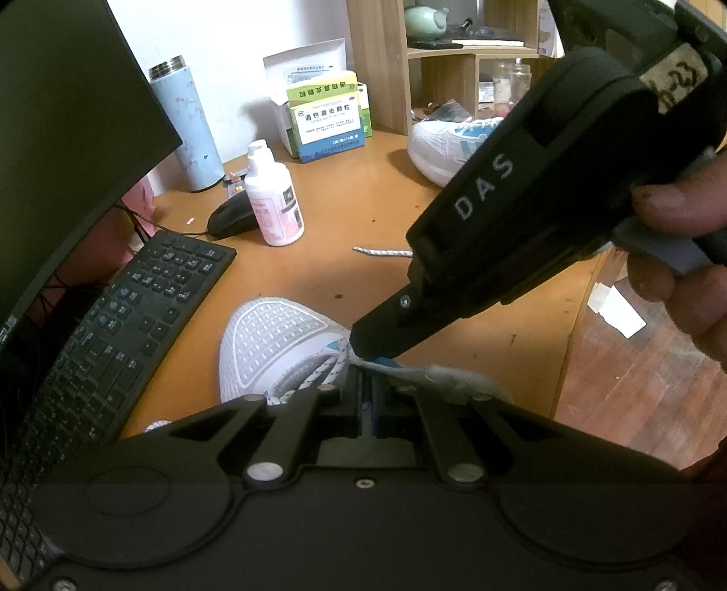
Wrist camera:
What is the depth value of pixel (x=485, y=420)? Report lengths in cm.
Pixel (x=485, y=420) sits about 8.0 centimeters away.
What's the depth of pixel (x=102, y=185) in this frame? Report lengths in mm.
229 millimeters, roughly.
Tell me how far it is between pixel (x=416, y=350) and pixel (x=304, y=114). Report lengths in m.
Looks like 0.355 meters.
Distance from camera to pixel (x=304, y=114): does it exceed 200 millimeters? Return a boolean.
True
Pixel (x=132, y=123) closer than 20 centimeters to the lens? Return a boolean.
False
